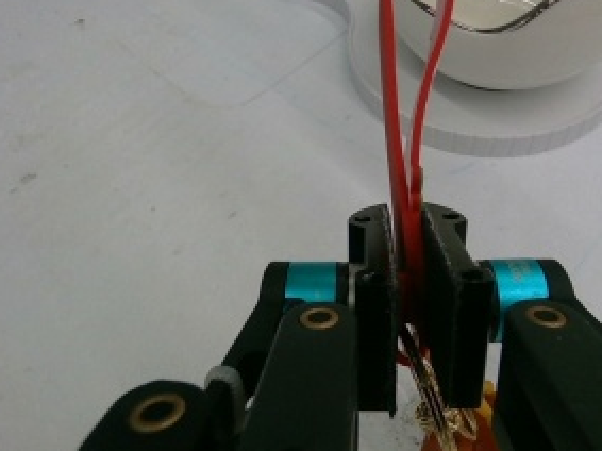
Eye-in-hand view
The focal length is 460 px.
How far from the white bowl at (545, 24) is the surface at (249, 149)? ~16.0 cm
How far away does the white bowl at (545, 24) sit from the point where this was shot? Around 17.6 cm.
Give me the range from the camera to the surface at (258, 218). Close to 24.0 cm.
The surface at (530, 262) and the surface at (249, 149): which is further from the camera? That would be the surface at (249, 149).
